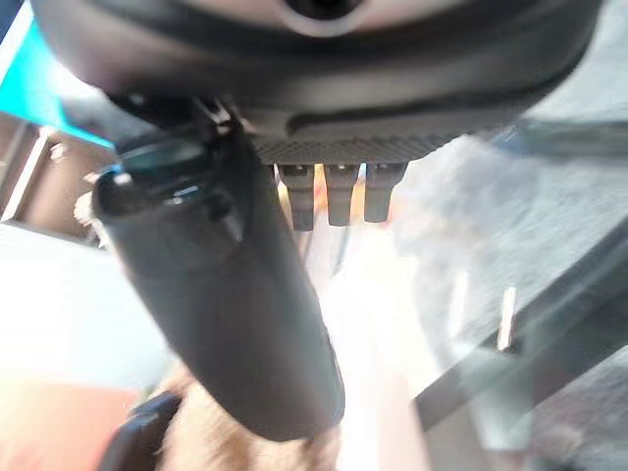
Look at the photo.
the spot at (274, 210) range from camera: 7 centimetres
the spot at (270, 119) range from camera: 6 centimetres
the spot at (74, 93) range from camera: 5 centimetres
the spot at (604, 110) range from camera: 24 centimetres
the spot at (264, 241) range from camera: 6 centimetres
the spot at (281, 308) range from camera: 7 centimetres
